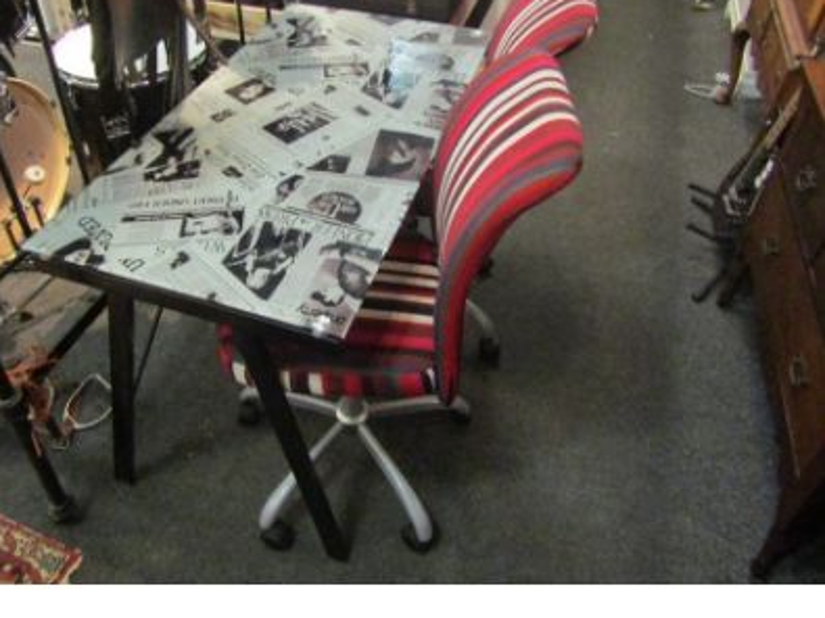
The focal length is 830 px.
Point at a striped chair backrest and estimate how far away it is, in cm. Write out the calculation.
Position in the image: (496, 176)
Opposite edges: (441, 393), (537, 51)
Size in pixels = √((537 - 441)² + (393 - 51)²) = 355 px
Physical size ≈ 57.4 cm
Depth = focal length · physical size / size in pixels = 830 · 57.4 / 355 = 134.2 cm
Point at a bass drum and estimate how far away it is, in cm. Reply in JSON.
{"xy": [28, 172], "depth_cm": 218.4}
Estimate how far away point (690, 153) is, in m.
2.84
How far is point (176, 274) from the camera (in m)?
1.37
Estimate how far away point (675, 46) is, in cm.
349.5
